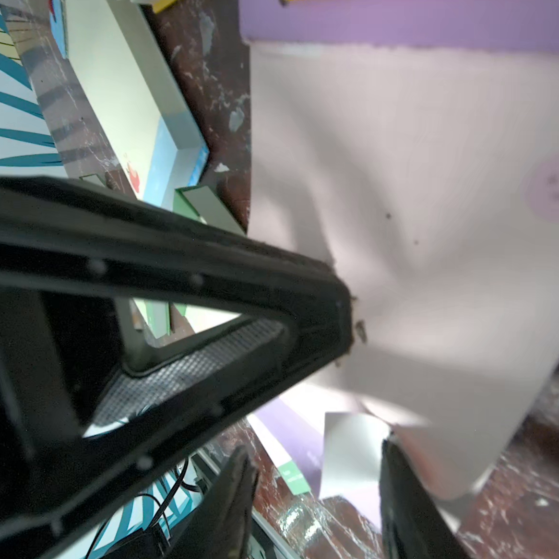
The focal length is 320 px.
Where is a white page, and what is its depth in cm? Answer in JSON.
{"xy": [421, 136], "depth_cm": 6.3}
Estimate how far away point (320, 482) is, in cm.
11.4
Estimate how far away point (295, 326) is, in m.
0.068
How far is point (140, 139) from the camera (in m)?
0.176
